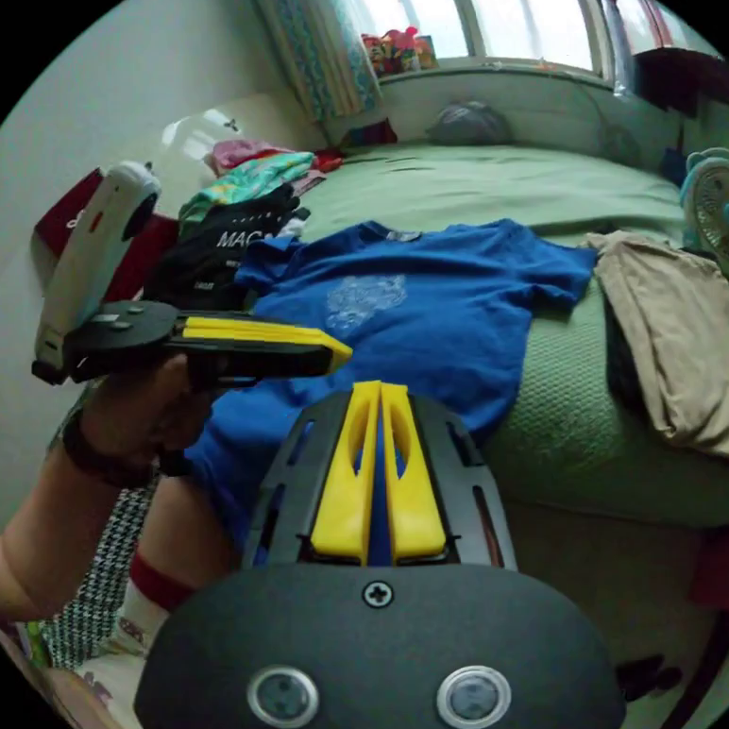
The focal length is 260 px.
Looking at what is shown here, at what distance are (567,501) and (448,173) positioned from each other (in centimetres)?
93.5

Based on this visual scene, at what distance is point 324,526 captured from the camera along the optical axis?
0.200ft

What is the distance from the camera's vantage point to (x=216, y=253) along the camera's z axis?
20.87 inches

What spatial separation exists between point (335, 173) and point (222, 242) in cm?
87.4

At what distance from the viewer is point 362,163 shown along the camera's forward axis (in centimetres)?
112.0

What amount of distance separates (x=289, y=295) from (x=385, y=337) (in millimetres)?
248

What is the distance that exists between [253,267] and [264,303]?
0.294 ft

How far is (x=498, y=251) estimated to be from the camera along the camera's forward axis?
1.234 feet

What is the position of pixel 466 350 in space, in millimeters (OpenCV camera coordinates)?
(115, -17, 287)

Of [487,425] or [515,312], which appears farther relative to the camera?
[515,312]

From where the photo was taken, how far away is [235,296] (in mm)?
516

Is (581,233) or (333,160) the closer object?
(581,233)

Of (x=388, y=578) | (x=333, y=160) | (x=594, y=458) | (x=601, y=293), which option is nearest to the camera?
(x=388, y=578)

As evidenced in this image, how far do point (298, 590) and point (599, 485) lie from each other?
317mm

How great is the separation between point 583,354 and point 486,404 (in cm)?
13.4

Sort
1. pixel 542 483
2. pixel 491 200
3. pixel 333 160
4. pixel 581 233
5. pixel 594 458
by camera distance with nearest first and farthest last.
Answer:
pixel 594 458 → pixel 542 483 → pixel 581 233 → pixel 491 200 → pixel 333 160

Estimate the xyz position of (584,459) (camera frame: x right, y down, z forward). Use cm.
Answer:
(22.7, 9.3, 20.2)

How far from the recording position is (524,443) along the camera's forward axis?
236 mm

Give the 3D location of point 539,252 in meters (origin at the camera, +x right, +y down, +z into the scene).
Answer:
(0.277, -0.190, 0.353)

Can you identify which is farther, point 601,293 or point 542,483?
point 601,293

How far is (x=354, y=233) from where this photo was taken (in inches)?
19.78

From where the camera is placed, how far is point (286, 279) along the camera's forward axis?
52.0 cm

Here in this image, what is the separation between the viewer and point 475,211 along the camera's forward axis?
19.72 inches
